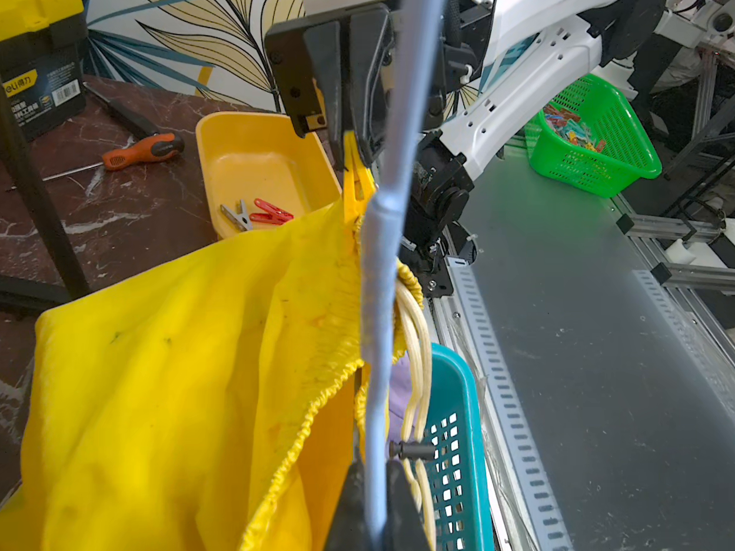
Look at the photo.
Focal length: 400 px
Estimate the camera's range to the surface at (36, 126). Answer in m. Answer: 0.497 m
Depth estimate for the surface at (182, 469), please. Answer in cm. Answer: 22.3 cm
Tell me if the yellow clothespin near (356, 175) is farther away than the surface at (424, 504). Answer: No
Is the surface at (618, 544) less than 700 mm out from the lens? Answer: Yes
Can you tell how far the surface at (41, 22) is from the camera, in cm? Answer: 43.1 cm
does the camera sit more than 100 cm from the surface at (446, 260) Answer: No
